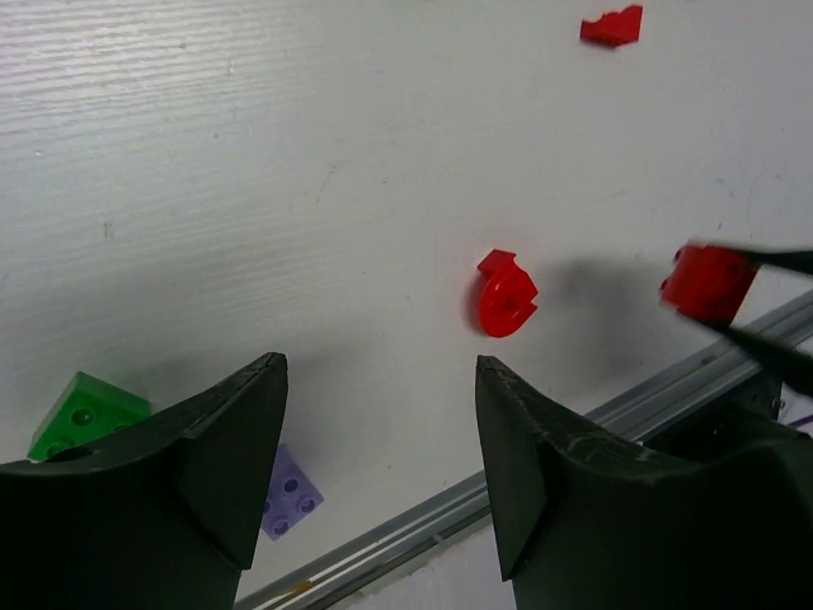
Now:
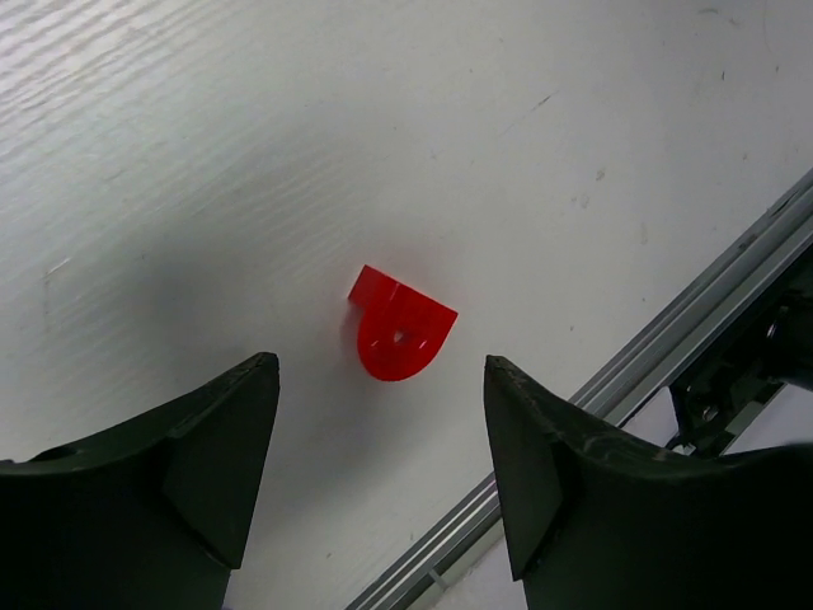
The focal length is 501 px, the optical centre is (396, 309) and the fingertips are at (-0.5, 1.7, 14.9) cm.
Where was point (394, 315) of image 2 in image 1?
[507, 286]
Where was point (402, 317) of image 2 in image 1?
[511, 289]
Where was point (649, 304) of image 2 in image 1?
[643, 369]
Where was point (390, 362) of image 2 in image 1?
[496, 322]
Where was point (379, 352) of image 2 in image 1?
[491, 312]
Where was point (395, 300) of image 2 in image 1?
[511, 275]
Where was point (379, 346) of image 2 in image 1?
[492, 307]
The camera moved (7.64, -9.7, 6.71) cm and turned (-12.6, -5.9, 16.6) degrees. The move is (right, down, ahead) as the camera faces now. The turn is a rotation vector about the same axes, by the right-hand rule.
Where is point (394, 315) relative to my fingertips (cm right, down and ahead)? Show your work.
In image 1: (507, 286)
Lens distortion: small
Without the rotation = (507, 286) rotated by (12.6, 5.9, -16.6) degrees = (539, 130)
Shift in y = 130 − 315 = -185 px
Pixels from centre = 130 − 309 = -179 px
Depth = (focal length × move down − pixels from centre × move ahead) ÷ shift = (501 × (-9.7) − (-179) × 6.71) ÷ (-185) = (-4859.7 − (-1201.09)) ÷ (-185) = -3658.61 ÷ (-185) = 19.8 cm
Right of the camera = (x − centre x) × depth ÷ focal length = (394 − 396) × 19.8 ÷ 501 = -0.1 cm
Down from the camera = (y − centre y) × depth ÷ focal length = (315 − 309) × 19.8 ÷ 501 = 0.2 cm
Offset = (right, down, depth) − fingertips = (-0.1, 0.2, 19.8) − (-0.5, 1.7, 14.9) = (0.4, -1.5, 4.9) cm
Would the fingertips close on that exact spot? no
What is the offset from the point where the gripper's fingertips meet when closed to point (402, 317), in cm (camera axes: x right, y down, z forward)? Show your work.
In image 1: (511, 289)
Lens distortion: small
Without the rotation = (511, 289) rotated by (12.6, 5.9, -16.6) degrees = (544, 132)
Shift in y = 132 − 317 = -185 px
Pixels from centre = 132 − 309 = -177 px
Depth = (focal length × move down − pixels from centre × move ahead) ÷ shift = (501 × (-9.7) − (-177) × 6.71) ÷ (-185) = (-4859.7 − (-1187.67)) ÷ (-185) = -3672.03 ÷ (-185) = 19.8 cm
Right of the camera = (x − centre x) × depth ÷ focal length = (402 − 396) × 19.8 ÷ 501 = 0.2 cm
Down from the camera = (y − centre y) × depth ÷ focal length = (317 − 309) × 19.8 ÷ 501 = 0.3 cm
Offset = (right, down, depth) − fingertips = (0.2, 0.3, 19.8) − (-0.5, 1.7, 14.9) = (0.7, -1.4, 4.9) cm
Would the fingertips close on that exact spot? no
